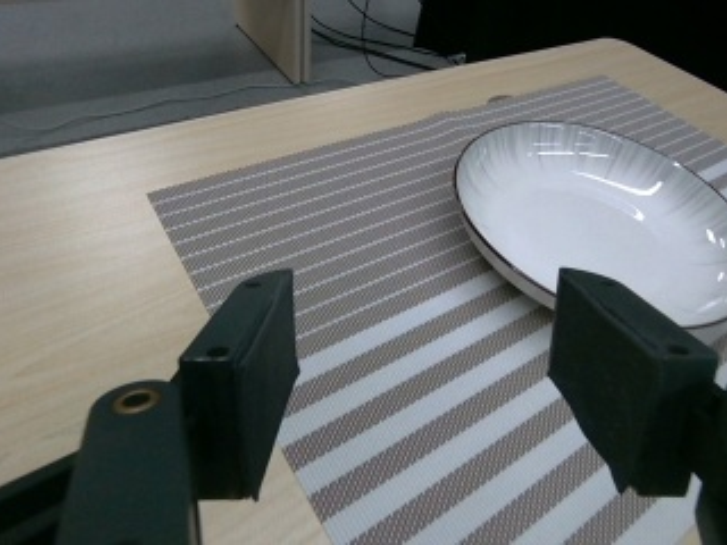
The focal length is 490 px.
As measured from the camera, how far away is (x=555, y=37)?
1265 millimetres

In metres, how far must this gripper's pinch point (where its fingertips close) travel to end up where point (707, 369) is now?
0.057

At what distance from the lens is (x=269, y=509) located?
0.192 m

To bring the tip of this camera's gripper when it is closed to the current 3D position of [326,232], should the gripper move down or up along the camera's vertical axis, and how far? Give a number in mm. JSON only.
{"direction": "up", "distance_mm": 31}

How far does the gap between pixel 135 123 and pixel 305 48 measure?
58.7 centimetres

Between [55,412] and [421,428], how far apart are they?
6.11 inches

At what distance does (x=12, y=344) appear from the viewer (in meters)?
0.232

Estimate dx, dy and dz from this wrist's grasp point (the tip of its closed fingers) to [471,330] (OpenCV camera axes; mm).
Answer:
(42, 23, 145)

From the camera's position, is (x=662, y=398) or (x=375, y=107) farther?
(x=375, y=107)

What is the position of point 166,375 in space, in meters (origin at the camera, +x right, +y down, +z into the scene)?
(-0.088, 0.047, 0.227)

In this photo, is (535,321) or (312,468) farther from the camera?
(535,321)

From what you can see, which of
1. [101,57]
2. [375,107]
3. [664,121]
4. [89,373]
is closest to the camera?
[89,373]

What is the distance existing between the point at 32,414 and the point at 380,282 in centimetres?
16.9

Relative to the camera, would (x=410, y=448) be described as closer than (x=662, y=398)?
No

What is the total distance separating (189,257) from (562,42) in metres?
1.306

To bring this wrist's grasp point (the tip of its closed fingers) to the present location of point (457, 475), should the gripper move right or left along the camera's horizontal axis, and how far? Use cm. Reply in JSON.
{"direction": "right", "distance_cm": 2.5}

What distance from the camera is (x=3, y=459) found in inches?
7.77

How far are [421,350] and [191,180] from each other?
18.5 centimetres

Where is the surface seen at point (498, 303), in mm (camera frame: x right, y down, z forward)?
(76, 17, 272)

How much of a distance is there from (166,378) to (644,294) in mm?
265

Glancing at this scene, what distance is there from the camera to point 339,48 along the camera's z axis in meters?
1.888

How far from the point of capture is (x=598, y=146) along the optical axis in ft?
1.129

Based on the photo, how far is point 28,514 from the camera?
2.46 inches

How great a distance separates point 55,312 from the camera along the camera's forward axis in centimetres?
24.5

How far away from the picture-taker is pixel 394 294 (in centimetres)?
27.0

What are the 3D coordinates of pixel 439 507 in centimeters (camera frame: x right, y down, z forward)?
(3.1, 9.5, 19.7)

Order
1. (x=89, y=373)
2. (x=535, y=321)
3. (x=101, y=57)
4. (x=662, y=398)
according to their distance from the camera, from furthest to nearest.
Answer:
(x=101, y=57) > (x=535, y=321) > (x=89, y=373) > (x=662, y=398)
